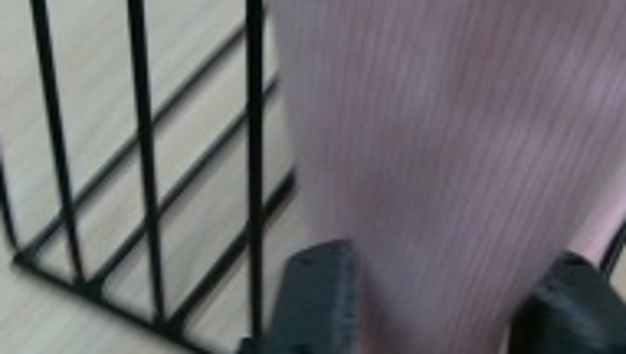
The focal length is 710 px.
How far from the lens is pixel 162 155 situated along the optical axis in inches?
9.70

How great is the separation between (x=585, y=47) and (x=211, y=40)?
0.22 meters

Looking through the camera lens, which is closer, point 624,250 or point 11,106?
point 624,250

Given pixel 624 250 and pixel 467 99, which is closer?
pixel 467 99

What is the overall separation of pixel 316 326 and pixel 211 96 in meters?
0.19

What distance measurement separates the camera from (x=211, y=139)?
24.6cm

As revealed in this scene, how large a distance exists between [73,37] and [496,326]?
26.0 centimetres

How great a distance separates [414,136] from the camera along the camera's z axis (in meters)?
0.09

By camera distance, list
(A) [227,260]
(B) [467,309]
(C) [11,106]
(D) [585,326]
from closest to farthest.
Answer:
(D) [585,326]
(B) [467,309]
(A) [227,260]
(C) [11,106]

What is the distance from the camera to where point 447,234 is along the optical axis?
96 millimetres

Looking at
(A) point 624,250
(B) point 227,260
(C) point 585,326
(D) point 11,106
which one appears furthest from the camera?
(D) point 11,106

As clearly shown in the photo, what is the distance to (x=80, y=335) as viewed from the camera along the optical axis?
200 mm

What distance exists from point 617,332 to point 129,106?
0.22 m

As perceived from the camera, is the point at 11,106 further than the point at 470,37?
Yes

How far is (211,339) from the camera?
18.8 centimetres

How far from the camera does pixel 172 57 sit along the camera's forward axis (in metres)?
0.29

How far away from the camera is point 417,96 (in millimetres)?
92

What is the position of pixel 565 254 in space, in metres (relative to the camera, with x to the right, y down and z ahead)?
(0.037, 0.011, 0.101)

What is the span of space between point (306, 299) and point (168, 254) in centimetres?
13.2

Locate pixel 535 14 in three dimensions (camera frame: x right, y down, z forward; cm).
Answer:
(2.6, -1.8, 8.1)

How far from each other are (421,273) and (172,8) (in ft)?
0.78

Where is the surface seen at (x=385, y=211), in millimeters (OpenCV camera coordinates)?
(11, 5, 103)

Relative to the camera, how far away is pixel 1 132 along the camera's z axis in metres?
0.28
